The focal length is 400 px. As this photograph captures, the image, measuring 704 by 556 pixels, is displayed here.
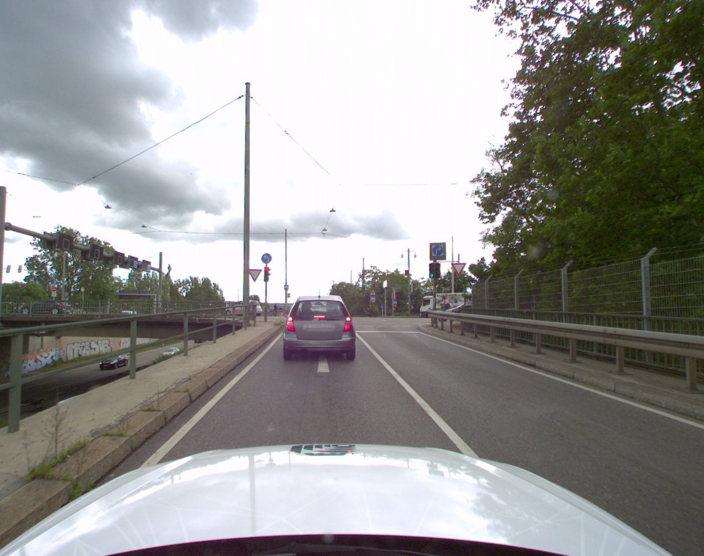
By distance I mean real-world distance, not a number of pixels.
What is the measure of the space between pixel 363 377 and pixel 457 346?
5973 mm

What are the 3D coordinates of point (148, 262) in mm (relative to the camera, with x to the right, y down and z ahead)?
(-22566, -1667, 41824)

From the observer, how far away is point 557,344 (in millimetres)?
10434

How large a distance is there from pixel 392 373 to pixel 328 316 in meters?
2.47

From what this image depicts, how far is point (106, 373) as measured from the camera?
43.3 metres

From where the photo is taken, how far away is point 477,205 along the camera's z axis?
65.6ft

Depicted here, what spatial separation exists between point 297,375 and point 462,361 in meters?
4.18

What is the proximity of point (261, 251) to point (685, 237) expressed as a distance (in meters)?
17.7

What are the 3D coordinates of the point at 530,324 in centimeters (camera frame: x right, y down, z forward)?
(443, 116, 1038)

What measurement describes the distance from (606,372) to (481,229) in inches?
826

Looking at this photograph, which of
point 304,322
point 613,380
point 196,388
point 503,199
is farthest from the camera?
point 503,199

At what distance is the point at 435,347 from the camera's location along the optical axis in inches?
477

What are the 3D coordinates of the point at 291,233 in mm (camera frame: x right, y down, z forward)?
(-8186, -5749, 52077)

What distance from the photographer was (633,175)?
9.33 meters

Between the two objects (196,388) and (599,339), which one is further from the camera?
(599,339)

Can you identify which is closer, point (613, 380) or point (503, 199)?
point (613, 380)

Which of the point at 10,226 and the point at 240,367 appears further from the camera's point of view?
the point at 10,226

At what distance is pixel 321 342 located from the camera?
8969 mm

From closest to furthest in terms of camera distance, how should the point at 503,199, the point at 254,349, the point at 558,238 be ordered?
the point at 254,349 < the point at 558,238 < the point at 503,199

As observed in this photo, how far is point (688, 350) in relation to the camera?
6017 mm

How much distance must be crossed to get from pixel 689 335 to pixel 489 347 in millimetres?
4868

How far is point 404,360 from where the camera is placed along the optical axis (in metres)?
9.53

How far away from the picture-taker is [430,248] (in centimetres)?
2313
